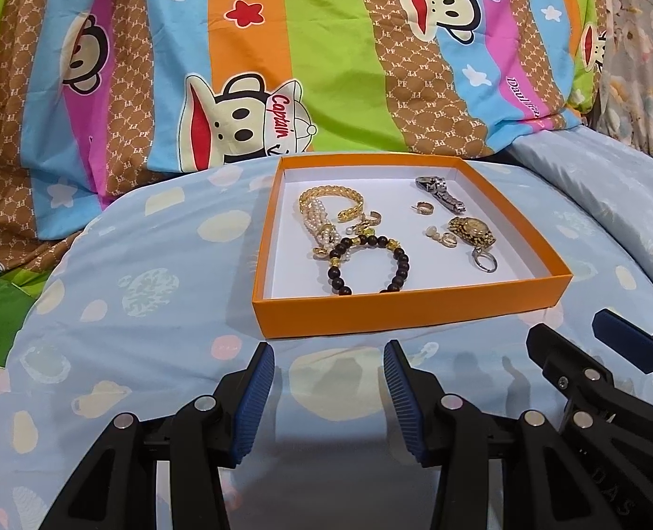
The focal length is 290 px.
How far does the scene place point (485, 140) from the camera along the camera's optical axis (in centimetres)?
38.6

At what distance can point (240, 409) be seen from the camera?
0.076 meters

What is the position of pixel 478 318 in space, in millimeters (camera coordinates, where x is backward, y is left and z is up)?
(-161, -95, -33)

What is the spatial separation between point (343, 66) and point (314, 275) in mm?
373

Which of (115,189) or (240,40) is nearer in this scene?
(240,40)

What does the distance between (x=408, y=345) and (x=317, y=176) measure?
21.7cm

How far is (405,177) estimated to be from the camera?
310 mm

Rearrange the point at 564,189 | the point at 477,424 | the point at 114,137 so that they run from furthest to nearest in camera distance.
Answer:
the point at 114,137, the point at 564,189, the point at 477,424

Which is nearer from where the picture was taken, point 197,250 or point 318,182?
point 197,250

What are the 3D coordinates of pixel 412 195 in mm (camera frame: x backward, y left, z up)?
(-283, -88, 72)

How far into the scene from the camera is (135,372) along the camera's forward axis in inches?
5.50

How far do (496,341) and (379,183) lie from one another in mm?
207

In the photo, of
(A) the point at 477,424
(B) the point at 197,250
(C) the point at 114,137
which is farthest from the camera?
(C) the point at 114,137

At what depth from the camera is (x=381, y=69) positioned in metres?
0.388

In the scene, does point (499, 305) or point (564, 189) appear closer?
point (499, 305)

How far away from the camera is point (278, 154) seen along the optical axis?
1.274 feet

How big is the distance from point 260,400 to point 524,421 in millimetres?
89

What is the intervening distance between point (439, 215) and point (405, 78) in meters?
0.303

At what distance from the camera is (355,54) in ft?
1.251

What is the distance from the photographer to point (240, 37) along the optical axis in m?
0.343

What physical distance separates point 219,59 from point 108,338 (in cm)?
41.5

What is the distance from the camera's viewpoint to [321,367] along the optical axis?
144 millimetres

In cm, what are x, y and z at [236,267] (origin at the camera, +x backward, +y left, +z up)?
(-20.7, 6.6, -0.2)
